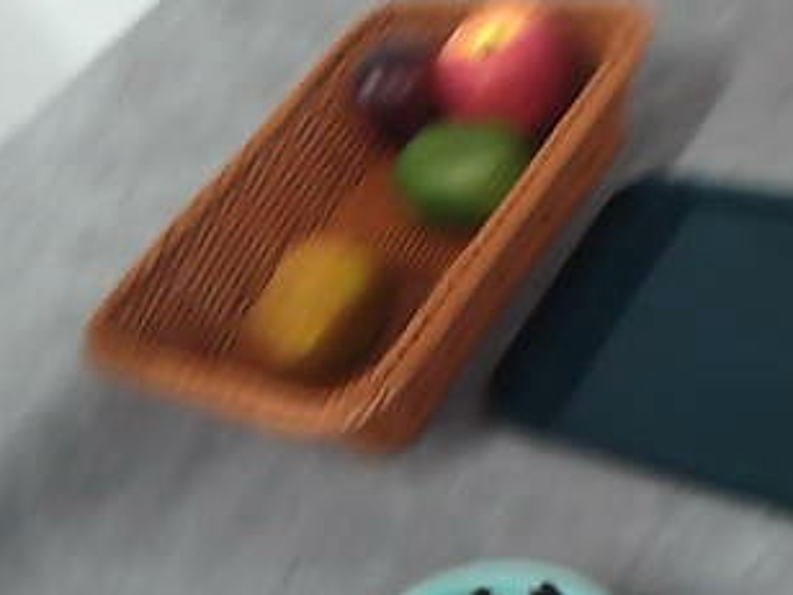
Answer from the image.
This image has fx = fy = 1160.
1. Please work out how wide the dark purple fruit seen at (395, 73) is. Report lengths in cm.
~4.1 cm
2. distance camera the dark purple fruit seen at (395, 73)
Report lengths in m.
~0.601 m
